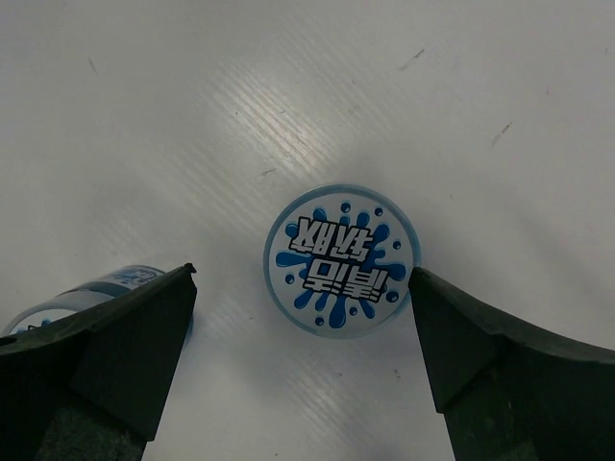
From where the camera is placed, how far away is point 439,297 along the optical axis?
11.4cm

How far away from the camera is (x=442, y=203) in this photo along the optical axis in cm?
21.5

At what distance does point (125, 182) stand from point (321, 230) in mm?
136

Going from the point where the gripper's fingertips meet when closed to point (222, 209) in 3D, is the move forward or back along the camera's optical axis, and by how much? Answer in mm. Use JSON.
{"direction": "forward", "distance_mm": 70}

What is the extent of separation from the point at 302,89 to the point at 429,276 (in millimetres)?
131

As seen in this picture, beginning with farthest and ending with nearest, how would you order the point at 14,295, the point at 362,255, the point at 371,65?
the point at 14,295 > the point at 371,65 > the point at 362,255

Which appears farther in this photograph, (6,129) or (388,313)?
(6,129)

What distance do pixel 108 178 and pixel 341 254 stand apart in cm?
15.4

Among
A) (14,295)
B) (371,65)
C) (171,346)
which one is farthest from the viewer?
(14,295)

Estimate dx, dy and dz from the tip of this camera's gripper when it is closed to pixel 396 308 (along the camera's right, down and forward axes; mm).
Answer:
(38, 14, 4)

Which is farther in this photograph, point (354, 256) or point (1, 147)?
point (1, 147)

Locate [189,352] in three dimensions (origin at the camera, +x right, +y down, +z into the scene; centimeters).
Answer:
(-7.7, 7.7, 23.0)

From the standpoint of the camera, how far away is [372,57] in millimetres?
207

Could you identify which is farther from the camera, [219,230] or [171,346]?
[219,230]

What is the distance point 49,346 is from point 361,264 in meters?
0.10

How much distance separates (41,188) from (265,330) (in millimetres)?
157

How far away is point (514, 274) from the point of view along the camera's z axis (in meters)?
0.22

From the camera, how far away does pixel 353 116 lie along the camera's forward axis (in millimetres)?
211

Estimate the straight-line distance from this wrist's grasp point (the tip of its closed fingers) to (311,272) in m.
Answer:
0.005

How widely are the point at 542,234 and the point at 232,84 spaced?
0.646ft

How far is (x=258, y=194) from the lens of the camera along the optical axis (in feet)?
0.71

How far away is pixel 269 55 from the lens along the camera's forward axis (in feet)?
0.68

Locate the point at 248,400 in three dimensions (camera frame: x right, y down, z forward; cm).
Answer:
(-4.2, 10.7, 23.2)

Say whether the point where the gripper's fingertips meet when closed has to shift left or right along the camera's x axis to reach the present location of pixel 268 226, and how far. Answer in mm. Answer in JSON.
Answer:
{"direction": "left", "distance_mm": 22}

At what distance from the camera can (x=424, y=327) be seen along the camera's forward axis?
0.13 meters

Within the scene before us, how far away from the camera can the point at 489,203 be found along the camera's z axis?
21.4cm

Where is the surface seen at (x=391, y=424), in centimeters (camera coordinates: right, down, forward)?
(4.7, 12.2, 23.2)
